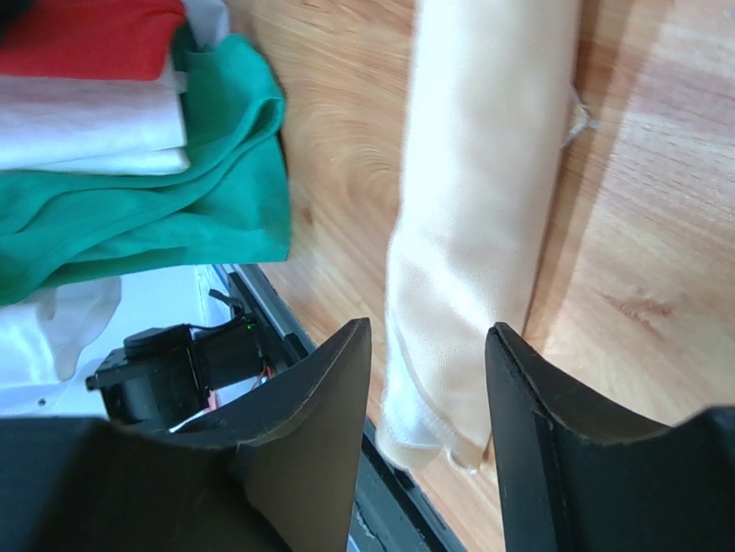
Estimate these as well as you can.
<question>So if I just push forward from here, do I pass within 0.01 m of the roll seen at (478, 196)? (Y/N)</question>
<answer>N</answer>
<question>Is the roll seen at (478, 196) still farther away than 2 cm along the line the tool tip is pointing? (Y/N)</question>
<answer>Y</answer>
